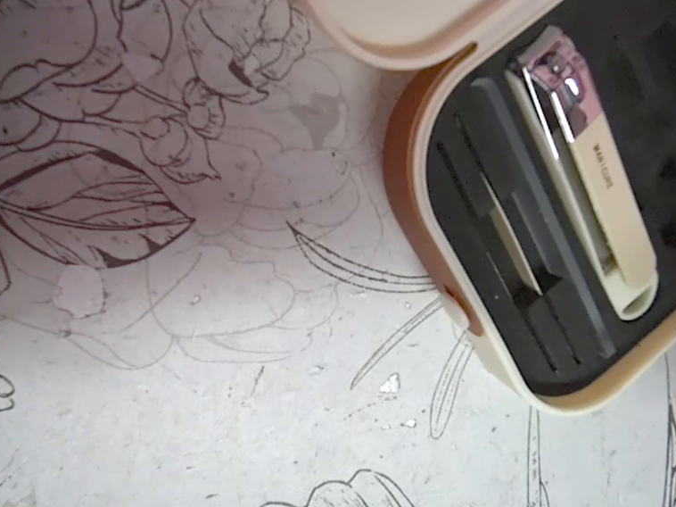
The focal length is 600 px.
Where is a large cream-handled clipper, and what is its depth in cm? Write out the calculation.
Location: (550, 78)
Endpoints: (535, 40), (645, 310)
Span in the image = √((645 − 535)² + (310 − 40)²) = 292 px
Physical span ≈ 8.4 cm
Depth = focal length × physical span / span in the image = 600 × 8.4 / 292 = 17.3 cm
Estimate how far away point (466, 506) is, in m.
0.20
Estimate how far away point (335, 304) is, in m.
0.17
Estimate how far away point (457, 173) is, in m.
0.16
